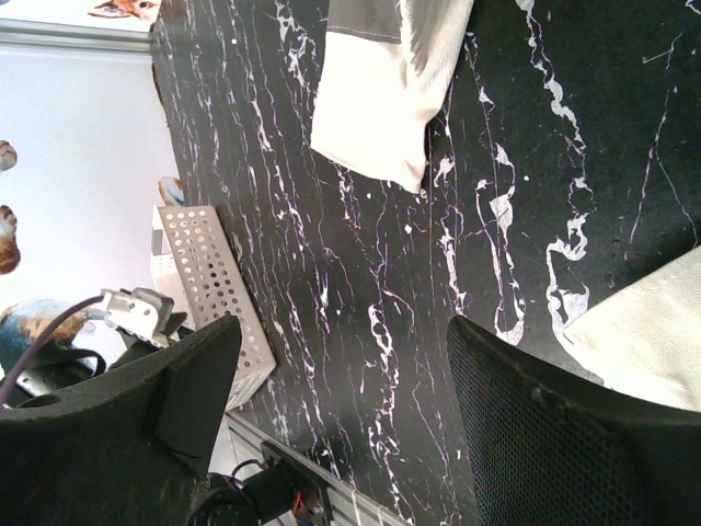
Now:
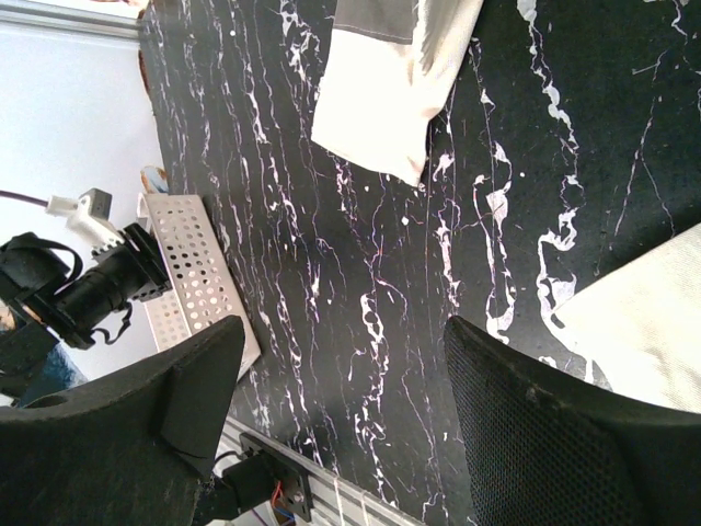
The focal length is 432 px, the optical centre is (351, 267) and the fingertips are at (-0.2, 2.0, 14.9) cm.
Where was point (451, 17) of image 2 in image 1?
[443, 12]
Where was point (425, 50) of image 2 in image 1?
[416, 50]
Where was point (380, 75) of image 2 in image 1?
[374, 77]
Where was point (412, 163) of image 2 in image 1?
[411, 169]
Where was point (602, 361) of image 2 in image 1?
[620, 382]
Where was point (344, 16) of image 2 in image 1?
[336, 18]
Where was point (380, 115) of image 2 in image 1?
[376, 120]
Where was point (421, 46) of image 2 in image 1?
[409, 46]
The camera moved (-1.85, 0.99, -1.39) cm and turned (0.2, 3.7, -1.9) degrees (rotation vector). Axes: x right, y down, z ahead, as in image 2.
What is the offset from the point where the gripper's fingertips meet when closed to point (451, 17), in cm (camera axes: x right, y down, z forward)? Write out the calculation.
Match in image 1: (443, 12)
Lens distortion: small
Without the rotation = (443, 12) rotated by (-0.2, -3.7, 1.9) degrees = (422, 20)
Disparity in x = 422 - 451 = -29 px
Pixels from centre = 422 - 351 = 71 px
Depth = (focal length * move right - pixels from centre * move ahead) / disparity = (432 * (-1.85) - 71 * (-1.39)) / (-29) = (-799.2 - (-98.69)) / (-29) = -700.51 / (-29) = 24.2 cm
Right of the camera: about 5.7 cm
Down from the camera: about -14.3 cm
From the fingertips = (right, down, depth) - fingertips = (5.7, -14.3, 24.2) - (-0.2, 2.0, 14.9) = (5.9, -16.3, 9.3) cm
If I closed now, would that point be between the fingertips? no
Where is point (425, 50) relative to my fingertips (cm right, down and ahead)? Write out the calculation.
Match in image 1: (416, 50)
Lens distortion: small
Without the rotation = (416, 50) rotated by (-0.2, -3.7, 1.9) degrees = (395, 55)
Disparity in x = 395 - 425 = -30 px
Pixels from centre = 395 - 351 = 44 px
Depth = (focal length * move right - pixels from centre * move ahead) / disparity = (432 * (-1.85) - 44 * (-1.39)) / (-30) = (-799.2 - (-61.16)) / (-30) = -738.04 / (-30) = 24.6 cm
Right of the camera: about 4.3 cm
Down from the camera: about -12.5 cm
From the fingertips = (right, down, depth) - fingertips = (4.3, -12.5, 24.6) - (-0.2, 2.0, 14.9) = (4.5, -14.5, 9.7) cm
If I closed now, would that point be between the fingertips? no
